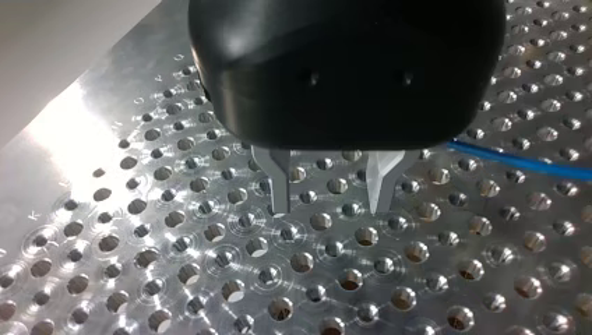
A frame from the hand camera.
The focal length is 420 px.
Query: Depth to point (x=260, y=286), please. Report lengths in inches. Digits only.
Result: 6.4
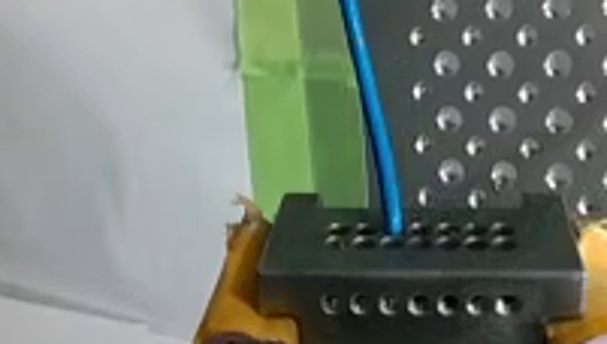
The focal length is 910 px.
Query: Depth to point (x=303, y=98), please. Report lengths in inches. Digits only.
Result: 13.8
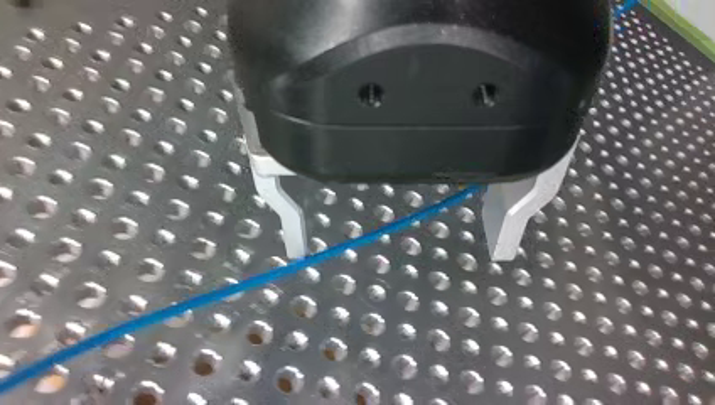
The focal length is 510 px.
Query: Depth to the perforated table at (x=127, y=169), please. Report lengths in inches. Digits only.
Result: 8.0
